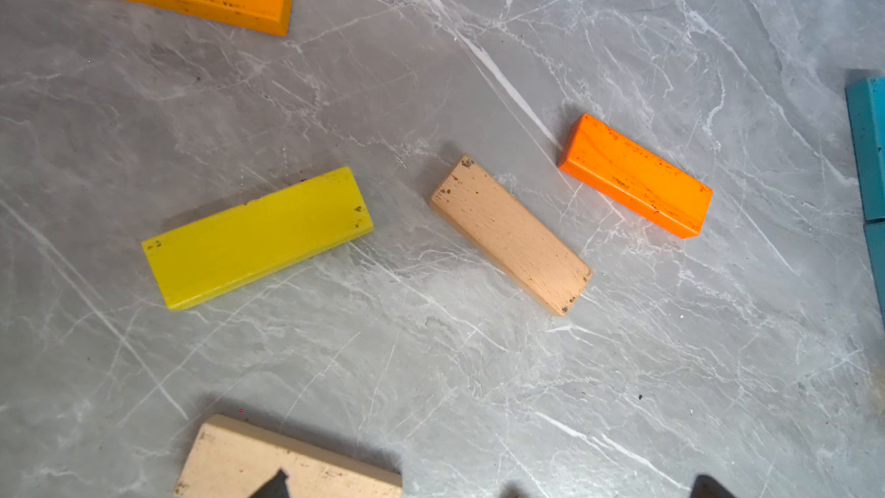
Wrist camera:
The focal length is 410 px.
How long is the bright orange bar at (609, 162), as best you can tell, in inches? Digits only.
3.6
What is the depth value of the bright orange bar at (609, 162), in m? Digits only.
0.224
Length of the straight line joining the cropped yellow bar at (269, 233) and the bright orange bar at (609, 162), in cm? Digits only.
17.2
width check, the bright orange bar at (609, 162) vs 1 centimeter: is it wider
yes
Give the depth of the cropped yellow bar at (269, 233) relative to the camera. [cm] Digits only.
18.0
